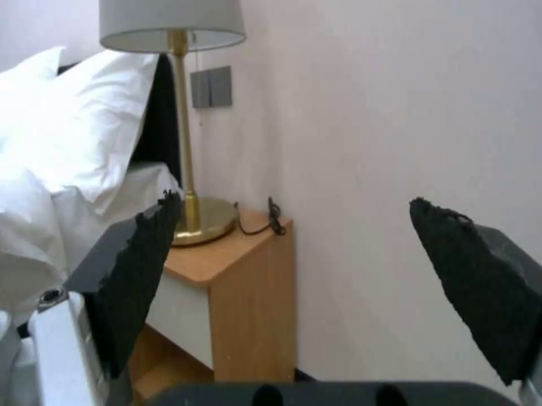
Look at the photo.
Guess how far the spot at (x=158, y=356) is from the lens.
90.1 centimetres.

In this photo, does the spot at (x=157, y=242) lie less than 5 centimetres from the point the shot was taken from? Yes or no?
No.

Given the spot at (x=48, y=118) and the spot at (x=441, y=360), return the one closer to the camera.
The spot at (x=441, y=360).

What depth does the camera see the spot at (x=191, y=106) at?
96.1 centimetres.

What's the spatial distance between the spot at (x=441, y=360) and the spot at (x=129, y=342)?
75.6 centimetres.

